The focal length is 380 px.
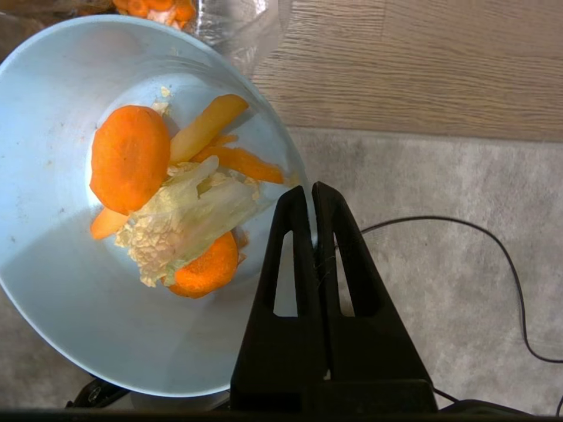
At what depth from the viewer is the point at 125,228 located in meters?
0.147

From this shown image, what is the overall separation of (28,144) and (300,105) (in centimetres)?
52.8

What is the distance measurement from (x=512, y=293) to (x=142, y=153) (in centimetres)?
90.9

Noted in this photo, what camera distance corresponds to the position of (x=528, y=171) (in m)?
0.710

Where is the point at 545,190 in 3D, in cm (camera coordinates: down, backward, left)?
(-3.9, -73.1, -51.6)

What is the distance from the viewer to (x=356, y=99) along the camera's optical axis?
2.066ft

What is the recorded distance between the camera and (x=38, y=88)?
4.77 inches

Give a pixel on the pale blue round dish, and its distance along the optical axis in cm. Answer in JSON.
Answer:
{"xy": [78, 206], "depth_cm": 15.6}

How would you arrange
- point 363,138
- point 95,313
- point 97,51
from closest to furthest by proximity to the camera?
1. point 97,51
2. point 95,313
3. point 363,138

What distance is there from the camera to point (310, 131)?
63.9 centimetres

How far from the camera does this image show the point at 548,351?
0.907m

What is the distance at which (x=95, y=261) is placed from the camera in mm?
156

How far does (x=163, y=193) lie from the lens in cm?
13.7

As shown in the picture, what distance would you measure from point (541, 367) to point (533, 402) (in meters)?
0.124

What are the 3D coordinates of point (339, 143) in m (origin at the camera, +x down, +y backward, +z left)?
(-0.117, -0.653, -0.101)

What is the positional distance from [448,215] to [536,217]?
0.624 feet

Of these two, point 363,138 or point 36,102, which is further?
point 363,138
